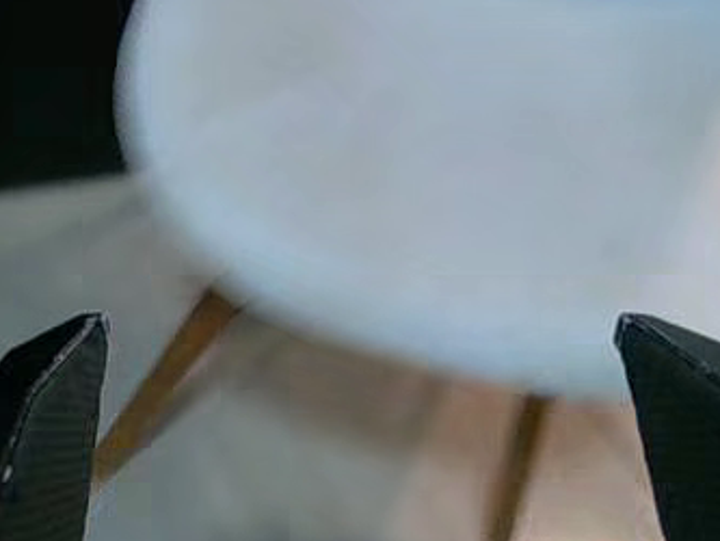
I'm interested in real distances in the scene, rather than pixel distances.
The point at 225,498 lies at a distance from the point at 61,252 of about 0.323m.
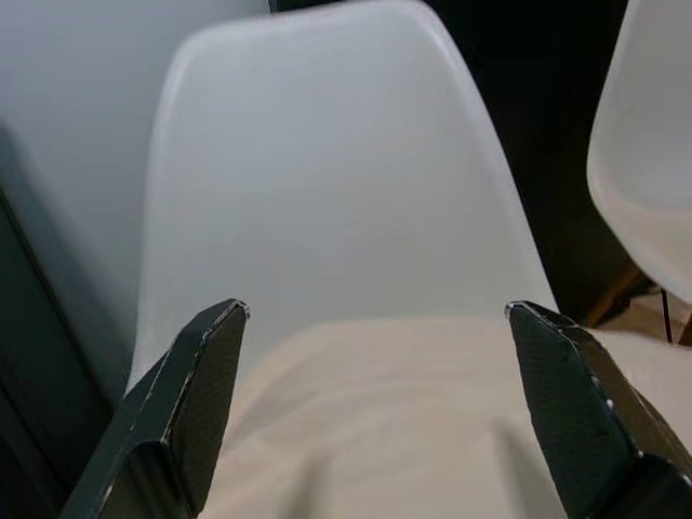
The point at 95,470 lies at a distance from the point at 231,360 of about 0.037m.
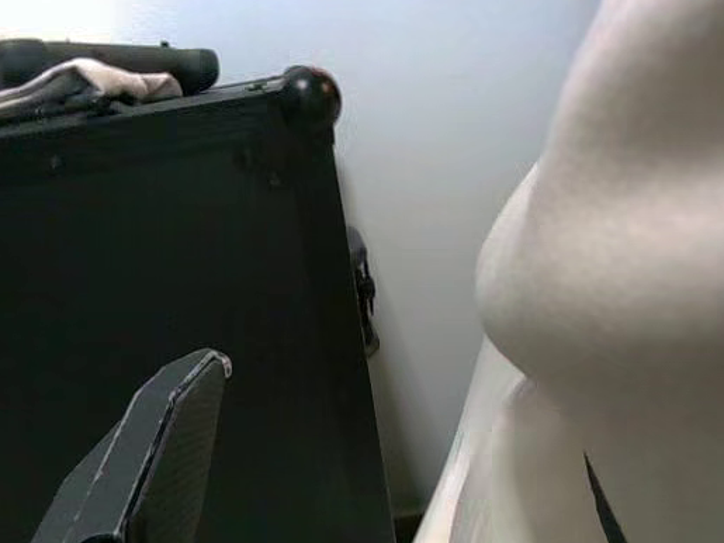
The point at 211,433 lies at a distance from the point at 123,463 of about 0.021m.
